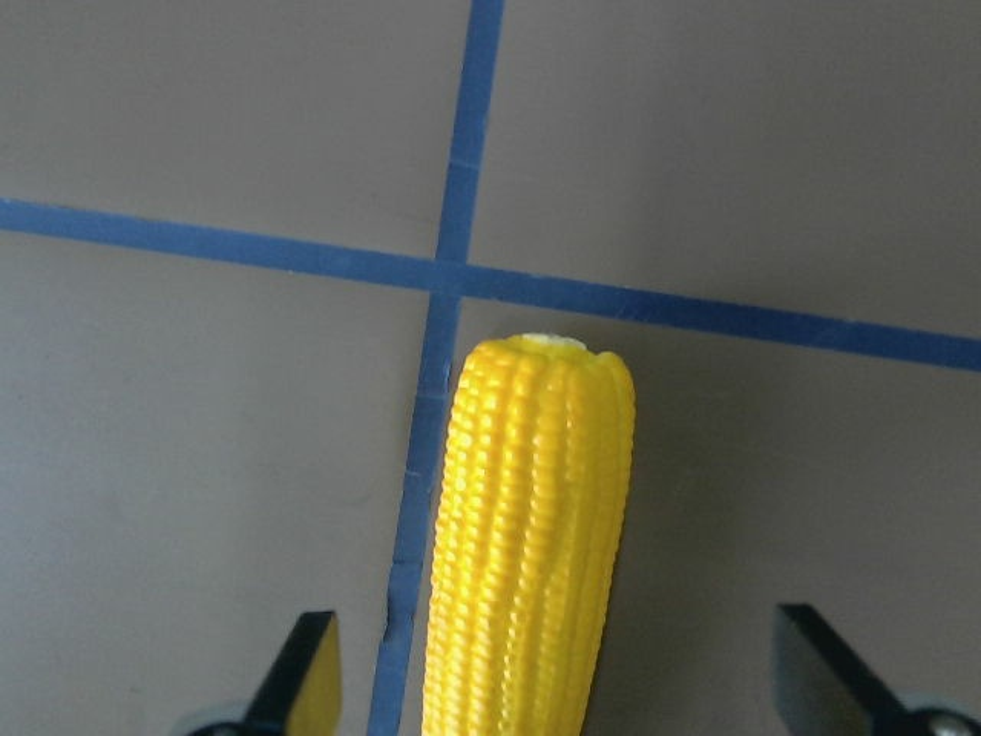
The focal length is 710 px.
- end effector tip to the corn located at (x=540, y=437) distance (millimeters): 45
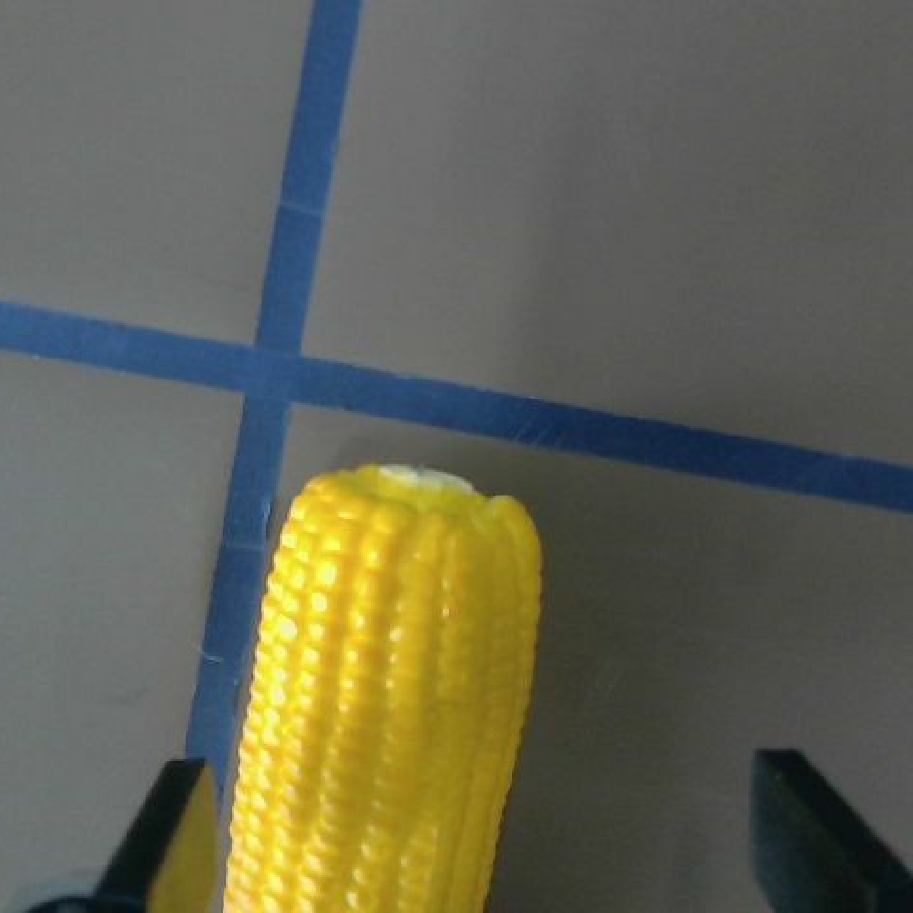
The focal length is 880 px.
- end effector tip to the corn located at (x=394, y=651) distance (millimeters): 33
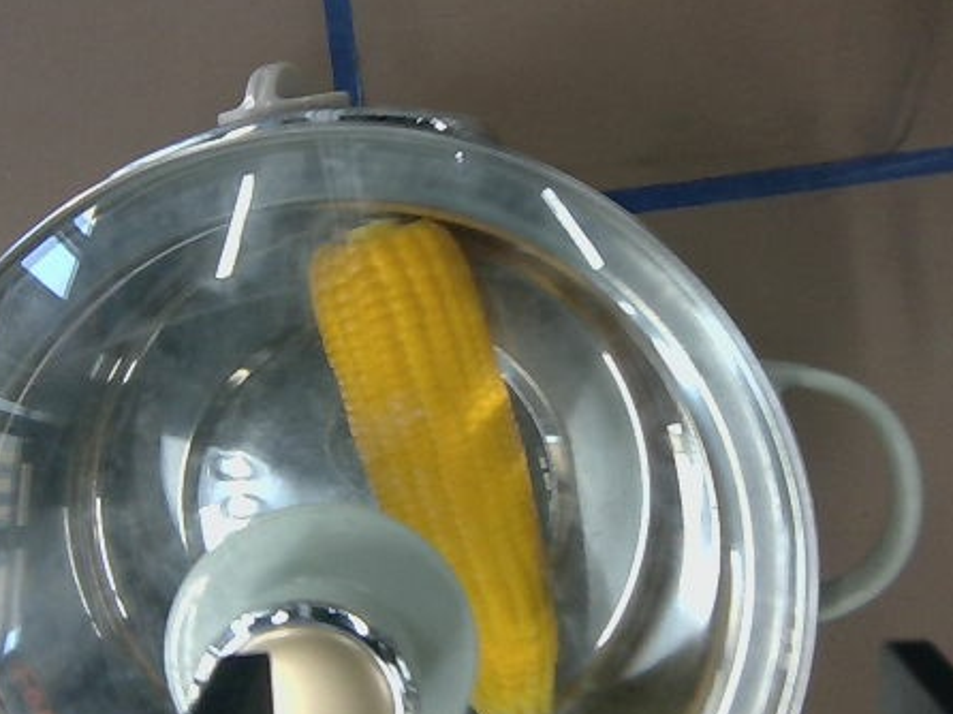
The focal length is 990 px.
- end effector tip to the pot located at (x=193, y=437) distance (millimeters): 192
